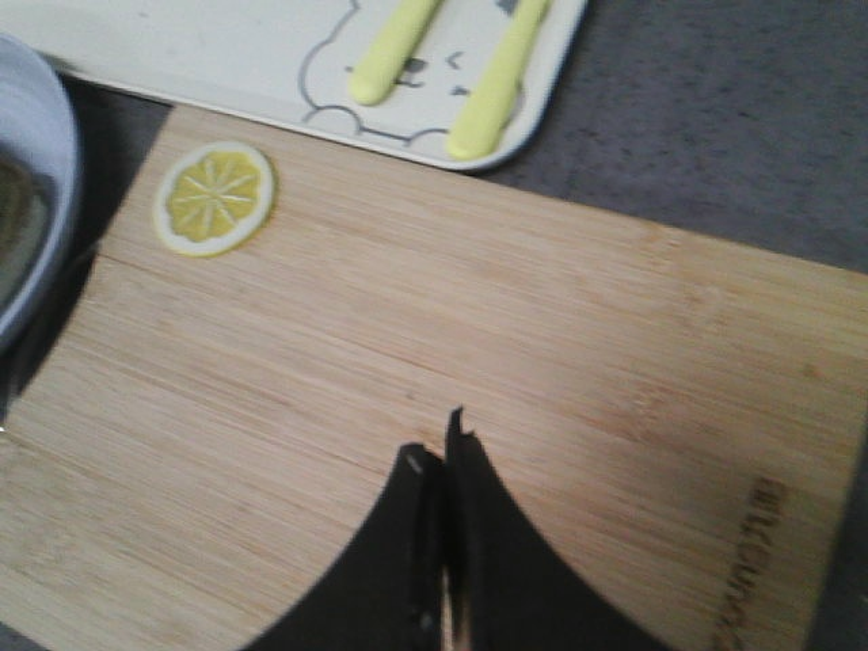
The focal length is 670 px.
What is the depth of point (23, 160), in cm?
35.6
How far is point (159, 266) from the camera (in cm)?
30.7
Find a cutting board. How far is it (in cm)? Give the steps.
Pixel: (658, 383)
Edges: (49, 360), (828, 555)
Size in the image = √((828 − 49)² + (555 − 360)²) = 803 px
Actual size ≈ 32.0 cm
Depth = focal length × actual size / size in the image = 670 × 32.0 / 803 = 26.7 cm
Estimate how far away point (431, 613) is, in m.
0.07
